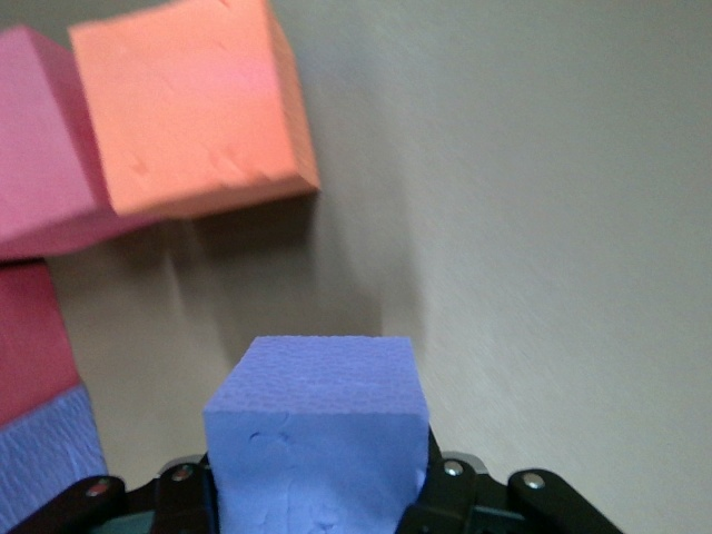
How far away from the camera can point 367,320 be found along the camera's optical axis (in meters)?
0.20

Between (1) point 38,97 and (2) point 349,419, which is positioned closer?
(2) point 349,419

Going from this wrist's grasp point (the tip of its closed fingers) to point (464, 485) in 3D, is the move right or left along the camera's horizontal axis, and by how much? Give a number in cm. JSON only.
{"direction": "right", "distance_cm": 3.7}

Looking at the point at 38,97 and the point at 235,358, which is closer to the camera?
the point at 38,97

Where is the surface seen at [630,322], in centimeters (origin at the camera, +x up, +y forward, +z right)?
(-2.4, 19.4, 12.4)

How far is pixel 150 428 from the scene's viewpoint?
0.21 m

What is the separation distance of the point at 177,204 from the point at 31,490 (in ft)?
0.44

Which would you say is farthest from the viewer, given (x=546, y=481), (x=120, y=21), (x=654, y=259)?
(x=654, y=259)

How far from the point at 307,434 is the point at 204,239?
12.1 centimetres

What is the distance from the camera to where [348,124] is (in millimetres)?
190

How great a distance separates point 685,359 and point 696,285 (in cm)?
3.5

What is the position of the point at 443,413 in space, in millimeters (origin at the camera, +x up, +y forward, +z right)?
(-68, 202, 40)

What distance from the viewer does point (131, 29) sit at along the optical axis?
133mm

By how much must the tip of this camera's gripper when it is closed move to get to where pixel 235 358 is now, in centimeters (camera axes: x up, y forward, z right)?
(1.7, 3.8, -4.7)

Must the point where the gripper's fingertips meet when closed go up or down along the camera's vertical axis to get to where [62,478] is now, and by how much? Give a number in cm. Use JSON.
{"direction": "down", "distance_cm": 3.2}

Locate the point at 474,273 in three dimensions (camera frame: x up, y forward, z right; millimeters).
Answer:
(-2, 194, 52)

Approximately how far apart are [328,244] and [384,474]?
0.11 m

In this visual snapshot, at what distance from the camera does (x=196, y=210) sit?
0.17m

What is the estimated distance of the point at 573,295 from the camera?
0.19 m

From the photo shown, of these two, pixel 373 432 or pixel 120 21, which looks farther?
pixel 120 21

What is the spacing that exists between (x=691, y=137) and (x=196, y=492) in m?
0.23

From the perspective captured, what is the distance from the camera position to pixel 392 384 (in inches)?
4.70

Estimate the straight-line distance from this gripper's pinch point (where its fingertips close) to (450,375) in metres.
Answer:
0.07

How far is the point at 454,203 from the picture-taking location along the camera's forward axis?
192mm

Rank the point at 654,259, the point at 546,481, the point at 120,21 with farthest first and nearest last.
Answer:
the point at 654,259
the point at 120,21
the point at 546,481

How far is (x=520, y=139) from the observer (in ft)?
0.62

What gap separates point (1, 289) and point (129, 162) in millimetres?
96
